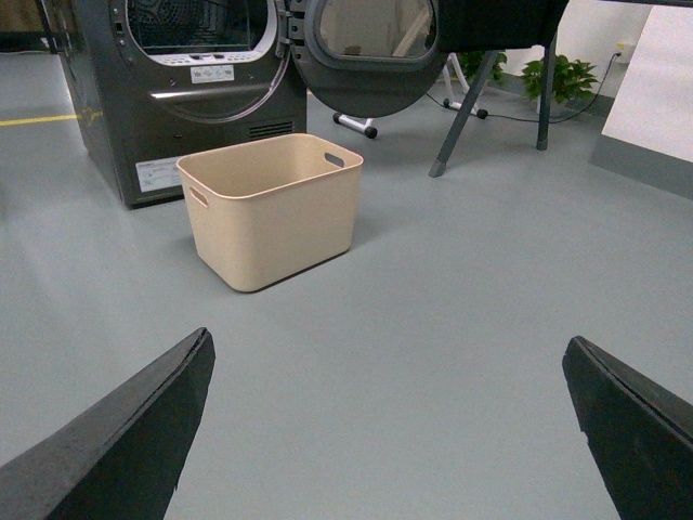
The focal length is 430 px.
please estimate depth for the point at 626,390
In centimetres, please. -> Depth: 8.0 centimetres.
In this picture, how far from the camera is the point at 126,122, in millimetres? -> Roughly 1122 millimetres from the viewpoint.
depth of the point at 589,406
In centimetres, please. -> 8.8 centimetres.
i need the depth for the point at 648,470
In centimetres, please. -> That's 7.6 centimetres.
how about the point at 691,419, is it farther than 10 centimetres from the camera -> nope
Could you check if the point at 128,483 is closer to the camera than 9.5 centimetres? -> yep
